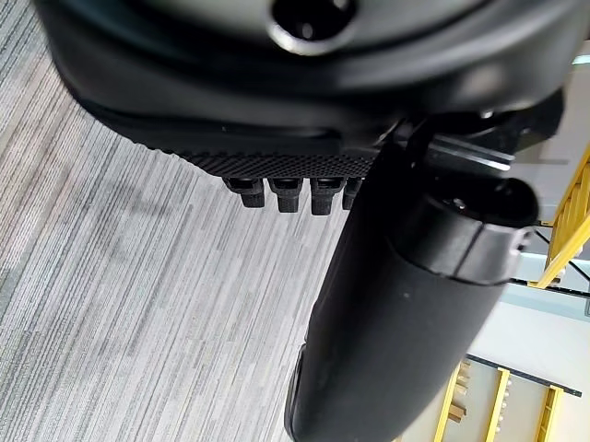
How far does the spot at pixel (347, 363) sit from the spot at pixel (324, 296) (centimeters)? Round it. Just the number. 2
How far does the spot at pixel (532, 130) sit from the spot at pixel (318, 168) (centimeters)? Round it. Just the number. 6
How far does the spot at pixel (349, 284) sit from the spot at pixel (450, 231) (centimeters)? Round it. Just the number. 3
